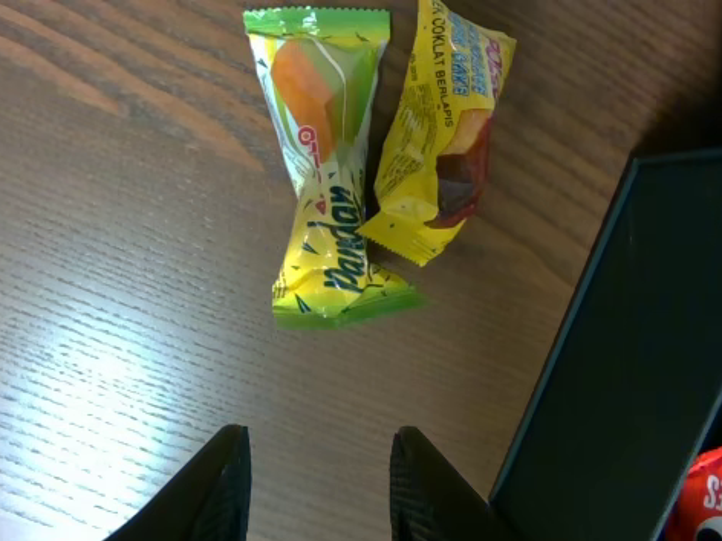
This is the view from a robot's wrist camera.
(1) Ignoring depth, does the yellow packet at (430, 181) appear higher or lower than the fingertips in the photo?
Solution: In the photo, the yellow packet at (430, 181) appears higher than the fingertips.
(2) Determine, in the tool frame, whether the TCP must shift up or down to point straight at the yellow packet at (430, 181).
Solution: The gripper should go up.
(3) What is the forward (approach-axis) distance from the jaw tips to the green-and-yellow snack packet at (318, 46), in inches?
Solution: Approximately 5.3 in.
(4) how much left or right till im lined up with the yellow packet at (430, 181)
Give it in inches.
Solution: Maybe 1.7 in to the right.
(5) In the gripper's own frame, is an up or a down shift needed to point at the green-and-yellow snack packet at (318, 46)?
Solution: Move up.
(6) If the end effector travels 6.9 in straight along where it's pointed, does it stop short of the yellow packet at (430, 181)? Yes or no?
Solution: No.
